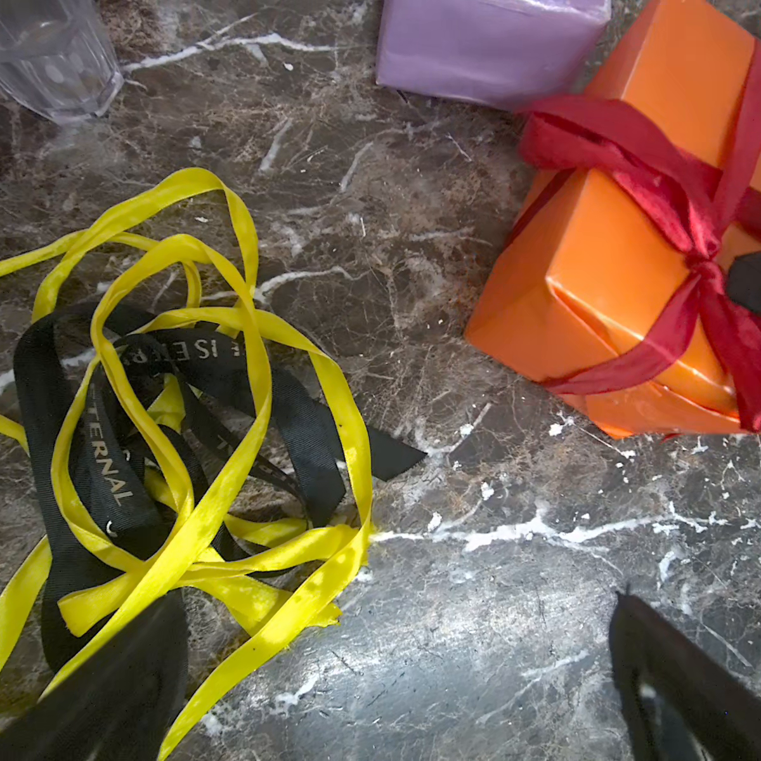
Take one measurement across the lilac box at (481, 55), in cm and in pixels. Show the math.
Actual span ~ 13.4 cm
Endpoints: (378, 55), (588, 55)
Span in pixels = 588 - 378 = 210 px
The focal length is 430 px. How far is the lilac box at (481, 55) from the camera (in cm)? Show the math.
Depth = focal length * actual span / span in pixels = 430 * 13.4 / 210 = 27.4 cm
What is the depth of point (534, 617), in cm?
27.3
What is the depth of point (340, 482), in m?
0.262
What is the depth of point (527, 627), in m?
0.271
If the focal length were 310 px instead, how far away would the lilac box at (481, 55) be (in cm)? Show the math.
Depth = focal length * actual span / span in pixels = 310 * 13.4 / 210 = 19.8 cm
